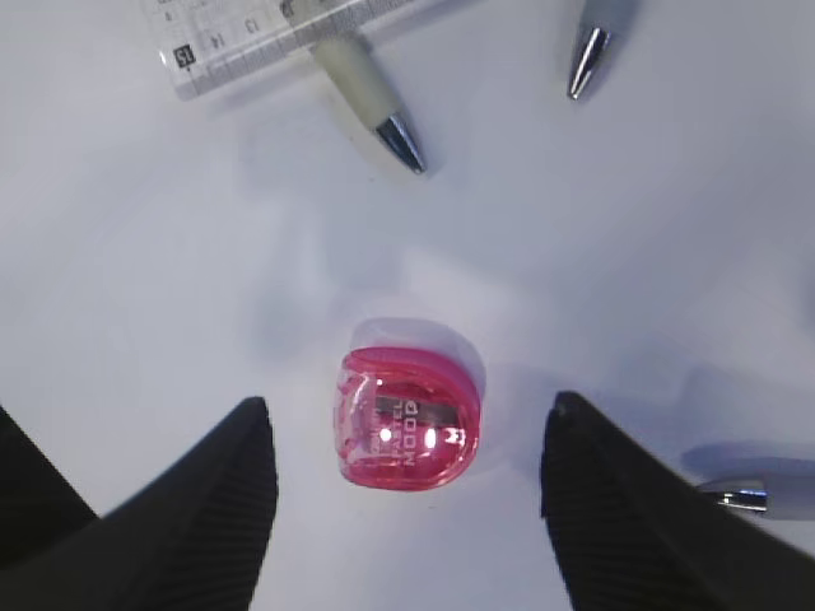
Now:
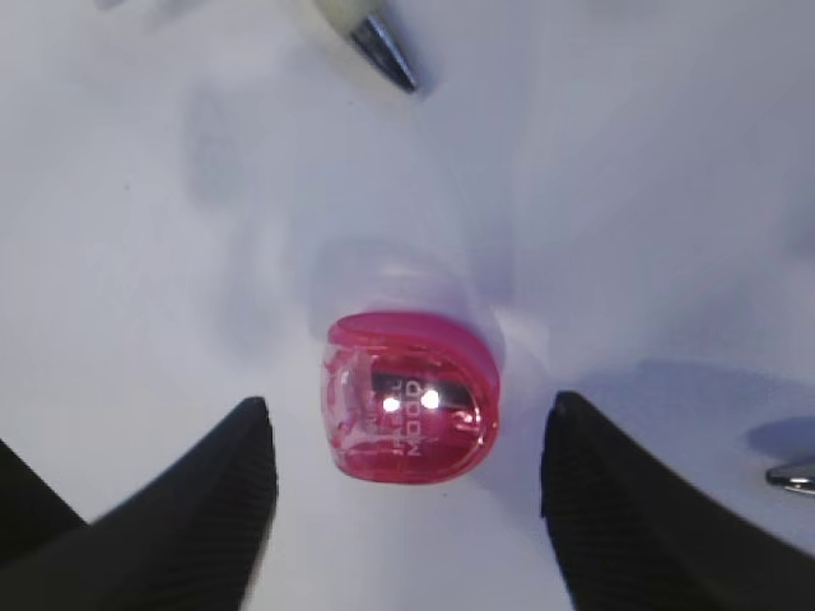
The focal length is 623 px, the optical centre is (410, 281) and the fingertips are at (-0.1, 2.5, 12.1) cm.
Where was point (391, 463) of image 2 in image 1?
[389, 473]
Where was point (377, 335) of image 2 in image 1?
[383, 363]
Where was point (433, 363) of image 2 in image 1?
[427, 389]
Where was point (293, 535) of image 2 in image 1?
[298, 538]
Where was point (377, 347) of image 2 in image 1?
[382, 372]
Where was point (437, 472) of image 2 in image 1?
[428, 481]
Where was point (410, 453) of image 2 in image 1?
[406, 463]
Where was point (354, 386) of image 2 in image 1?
[362, 406]
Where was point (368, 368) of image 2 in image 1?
[374, 392]
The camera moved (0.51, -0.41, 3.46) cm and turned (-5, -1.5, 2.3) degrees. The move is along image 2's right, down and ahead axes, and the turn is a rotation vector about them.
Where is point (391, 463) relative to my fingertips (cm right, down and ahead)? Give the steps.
Same point in image 1: (389, 473)
Lens distortion: small
With the camera's turn undone = (389, 473) rotated by (5, 1.5, -2.3) degrees = (412, 415)
Disparity in y = 415 − 463 = -48 px
Pixels from centre = 415 − 281 = 134 px
Depth = (focal length × move down − pixels from centre × move ahead) ÷ disparity = (623 × (-0.41) − 134 × 3.46) ÷ (-48) = (-255.43 − 463.64) ÷ (-48) = -719.07 ÷ (-48) = 15.0 cm
Right of the camera = (x − centre x) × depth ÷ focal length = (391 − 410) × 15.0 ÷ 623 = -0.5 cm
Down from the camera = (y − centre y) × depth ÷ focal length = (463 − 281) × 15.0 ÷ 623 = 4.4 cm
From the fingertips = (right, down, depth) − fingertips = (-0.5, 4.4, 15.0) − (-0.1, 2.5, 12.1) = (-0.4, 1.9, 2.9) cm
Is that point where the fingertips would close? no
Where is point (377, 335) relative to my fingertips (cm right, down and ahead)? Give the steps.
Same point in image 1: (383, 363)
Lens distortion: small
With the camera's turn undone = (383, 363) rotated by (5, 1.5, -2.3) degrees = (402, 309)
Disparity in y = 309 − 335 = -26 px
Pixels from centre = 309 − 281 = 28 px
Depth = (focal length × move down − pixels from centre × move ahead) ÷ disparity = (623 × (-0.41) − 28 × 3.46) ÷ (-26) = (-255.43 − 96.88) ÷ (-26) = -352.31 ÷ (-26) = 13.6 cm
Right of the camera = (x − centre x) × depth ÷ focal length = (377 − 410) × 13.6 ÷ 623 = -0.7 cm
Down from the camera = (y − centre y) × depth ÷ focal length = (335 − 281) × 13.6 ÷ 623 = 1.2 cm
From the fingertips = (right, down, depth) − fingertips = (-0.7, 1.2, 13.6) − (-0.1, 2.5, 12.1) = (-0.6, -1.3, 1.5) cm
Is that point where the fingertips would close? no
